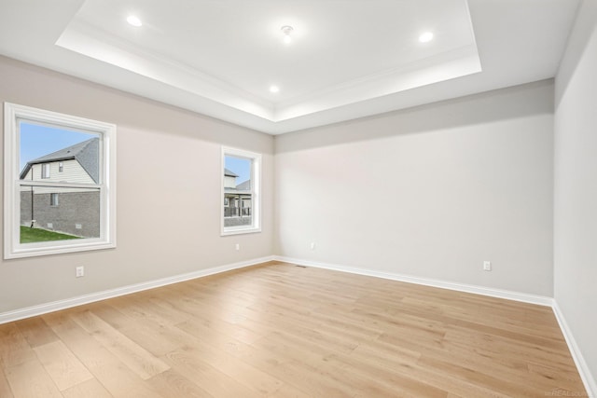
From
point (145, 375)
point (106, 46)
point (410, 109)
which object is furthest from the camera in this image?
point (410, 109)

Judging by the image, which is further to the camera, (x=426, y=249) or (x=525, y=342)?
(x=426, y=249)

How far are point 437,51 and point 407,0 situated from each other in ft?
3.48

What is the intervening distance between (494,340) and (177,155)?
4.44m

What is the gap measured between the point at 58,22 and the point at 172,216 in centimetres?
256

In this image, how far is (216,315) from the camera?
299 cm

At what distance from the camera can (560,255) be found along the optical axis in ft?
9.59

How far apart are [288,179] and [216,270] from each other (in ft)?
7.35

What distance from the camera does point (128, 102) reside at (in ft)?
12.3

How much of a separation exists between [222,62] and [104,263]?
2.90 meters

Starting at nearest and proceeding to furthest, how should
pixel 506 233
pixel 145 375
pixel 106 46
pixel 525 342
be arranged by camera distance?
pixel 145 375 → pixel 525 342 → pixel 106 46 → pixel 506 233

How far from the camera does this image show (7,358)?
2150 millimetres

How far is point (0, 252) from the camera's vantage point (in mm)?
2805

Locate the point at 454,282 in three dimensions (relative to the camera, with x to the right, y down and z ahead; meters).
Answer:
(2.16, 1.16, 3.92)

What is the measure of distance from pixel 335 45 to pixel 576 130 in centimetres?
232

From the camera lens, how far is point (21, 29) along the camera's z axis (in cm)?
244

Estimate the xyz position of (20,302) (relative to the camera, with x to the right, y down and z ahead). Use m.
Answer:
(-2.85, 1.06, 2.91)

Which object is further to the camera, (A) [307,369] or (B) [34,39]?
(B) [34,39]

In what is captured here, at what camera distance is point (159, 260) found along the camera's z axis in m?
4.08

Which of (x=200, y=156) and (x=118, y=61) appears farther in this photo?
(x=200, y=156)

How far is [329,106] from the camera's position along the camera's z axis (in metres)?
4.39

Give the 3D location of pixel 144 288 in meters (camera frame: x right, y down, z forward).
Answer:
(-2.11, 1.22, 3.87)

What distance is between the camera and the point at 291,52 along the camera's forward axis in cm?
332
